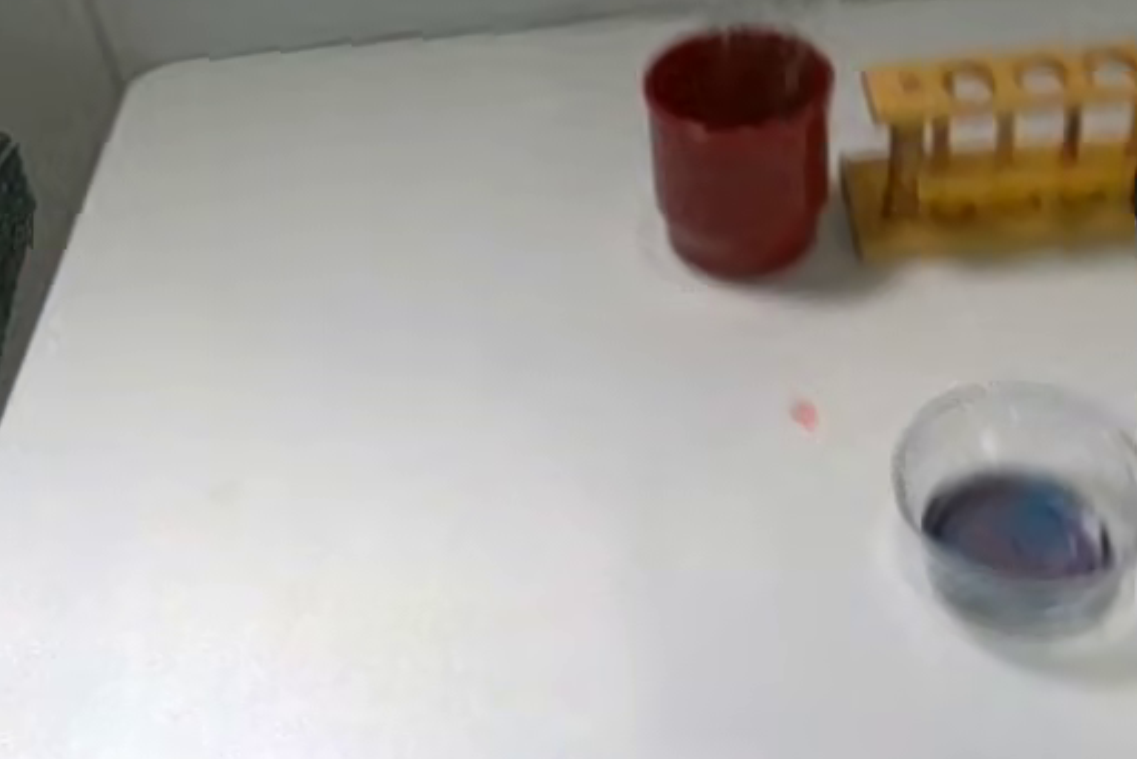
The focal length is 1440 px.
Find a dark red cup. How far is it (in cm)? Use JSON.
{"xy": [735, 83], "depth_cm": 65.1}
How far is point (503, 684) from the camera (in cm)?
51.1
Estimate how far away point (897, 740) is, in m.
0.472
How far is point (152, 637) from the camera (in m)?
0.549
